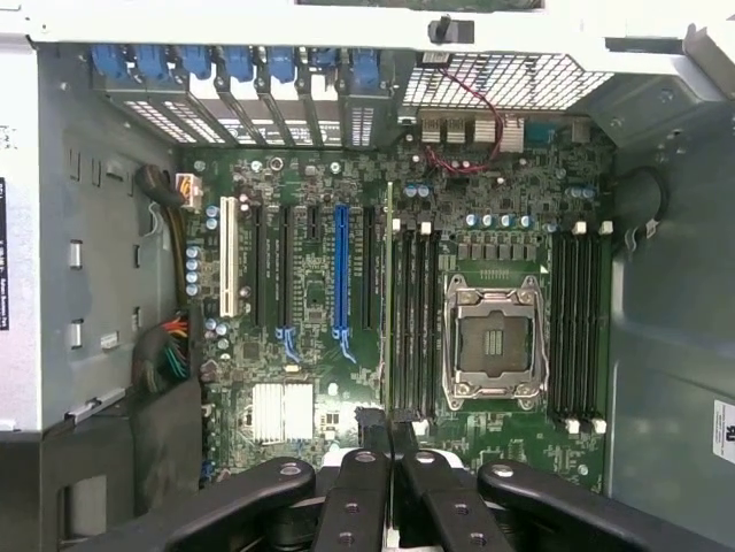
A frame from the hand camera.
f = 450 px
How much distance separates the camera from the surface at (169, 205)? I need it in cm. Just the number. 28.3
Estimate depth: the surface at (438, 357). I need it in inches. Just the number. 13.5
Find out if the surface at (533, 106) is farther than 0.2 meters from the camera Yes.
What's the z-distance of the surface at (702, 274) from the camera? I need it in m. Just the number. 0.255
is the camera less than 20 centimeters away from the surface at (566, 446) No.
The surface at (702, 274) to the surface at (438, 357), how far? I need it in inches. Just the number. 6.9
